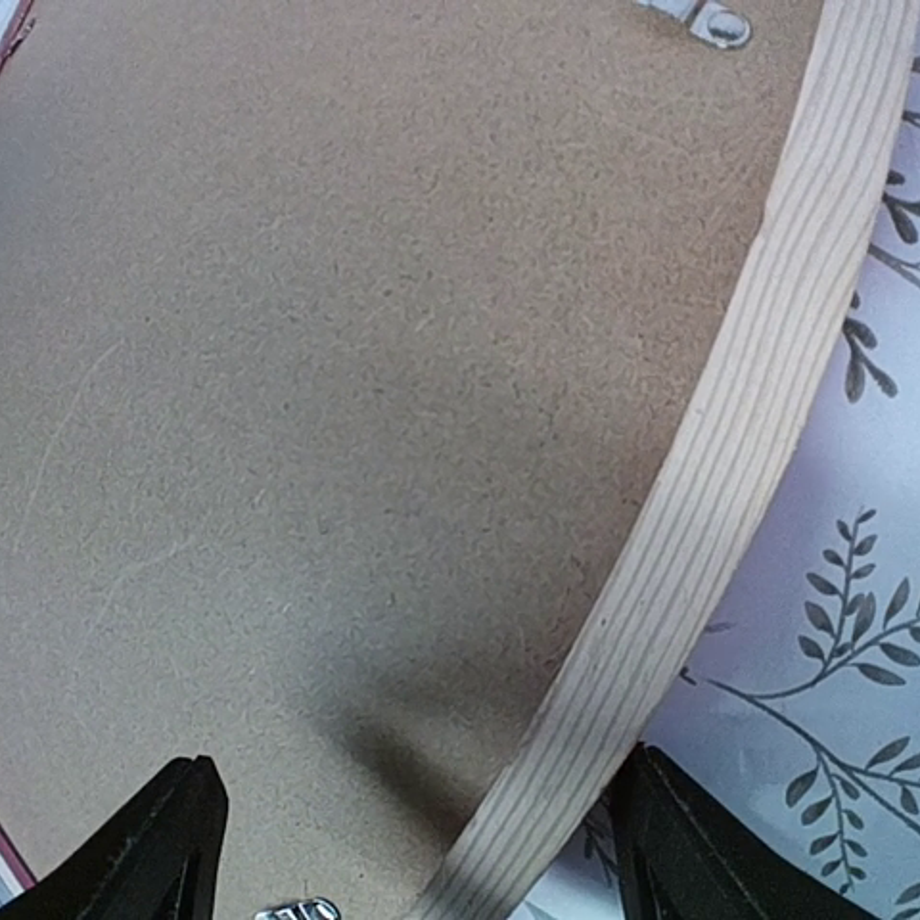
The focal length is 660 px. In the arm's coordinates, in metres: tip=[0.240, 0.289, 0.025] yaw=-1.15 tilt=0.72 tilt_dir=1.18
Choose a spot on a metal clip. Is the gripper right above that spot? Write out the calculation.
Metal clip: pixel (719, 27)
Spot straight below the gripper: (456, 760)
Gap right in the picture ≈ 0.055 m
Gap up in the picture ≈ 0.123 m
Picture right, in the arm's axes = (cos(yaw), sin(yaw)) = (cos(-1.15), sin(-1.15)) = (0.408, -0.913)
Picture up, in the arm's axes = (-sin(yaw), cos(yaw)) = (0.913, 0.408)
Move = gap right * picture right + gap up * picture up = 0.055 * (0.408, -0.913) + 0.123 * (0.913, 0.408) = (0.135, 0.000) m
New position = tip + move = (0.240, 0.289) + (0.135, 0.000) = (0.375, 0.289) m
Distance to move = sqrt(0.135^2 + 0.000^2) = 0.135 m
Lined up (within 0.02 m)? 0.135 >= 0.02, so no
